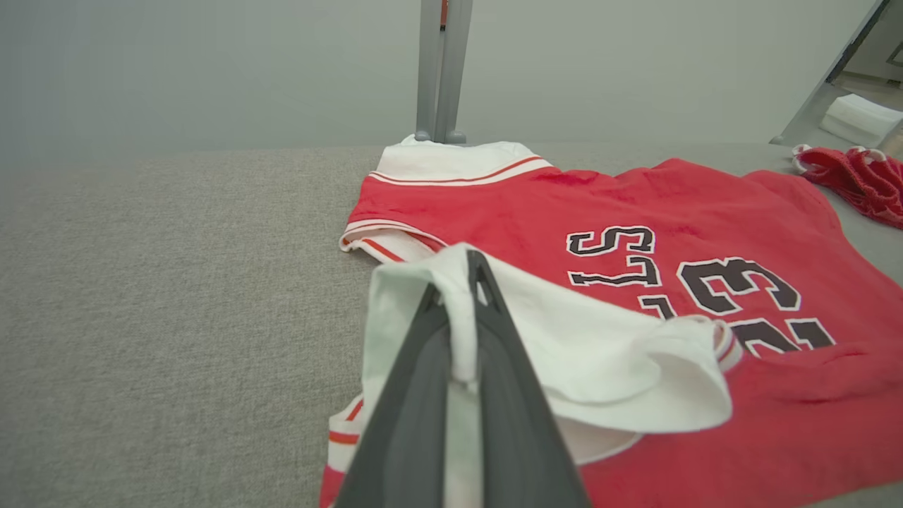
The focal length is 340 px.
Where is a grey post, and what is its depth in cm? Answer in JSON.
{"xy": [439, 71], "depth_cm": 58.0}
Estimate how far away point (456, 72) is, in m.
0.589
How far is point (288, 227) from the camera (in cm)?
22.5
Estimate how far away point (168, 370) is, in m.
0.151
